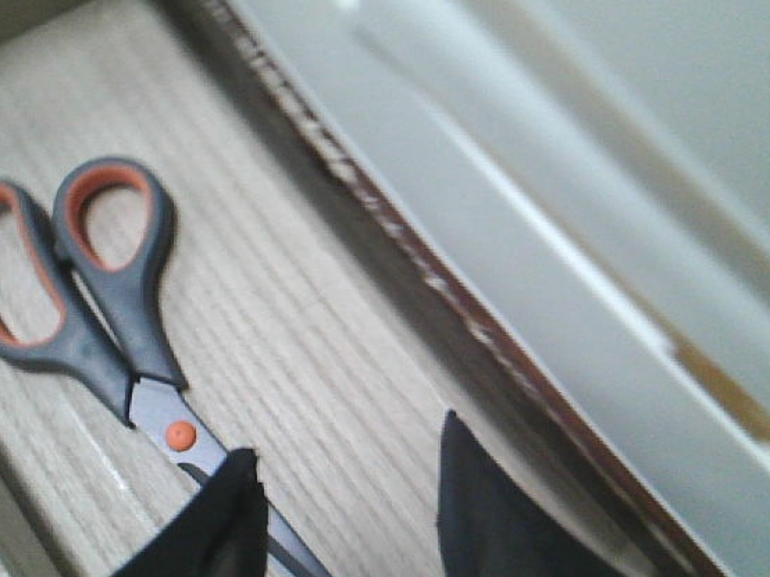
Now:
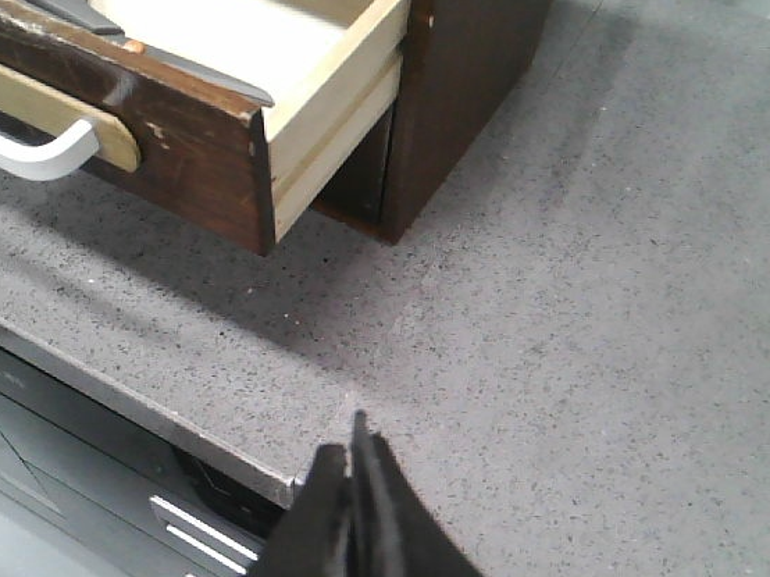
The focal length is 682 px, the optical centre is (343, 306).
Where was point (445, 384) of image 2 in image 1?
out of view
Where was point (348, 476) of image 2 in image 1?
on the gripper
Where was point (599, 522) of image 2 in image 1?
out of view
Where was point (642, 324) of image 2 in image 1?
out of view
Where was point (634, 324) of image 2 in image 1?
out of view
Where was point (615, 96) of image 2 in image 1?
out of view
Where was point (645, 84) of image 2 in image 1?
out of view
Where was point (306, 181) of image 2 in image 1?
out of view
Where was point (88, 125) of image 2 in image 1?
out of view
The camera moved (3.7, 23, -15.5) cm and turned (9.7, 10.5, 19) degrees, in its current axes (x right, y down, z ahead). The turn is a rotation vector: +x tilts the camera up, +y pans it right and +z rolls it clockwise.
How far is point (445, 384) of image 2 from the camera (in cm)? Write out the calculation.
Match in image 1: out of view, so can't triangulate
Estimated depth: about 39.3 cm
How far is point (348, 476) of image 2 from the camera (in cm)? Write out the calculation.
Match in image 1: it moves with the camera, so can't triangulate
Estimated depth: about 9.9 cm
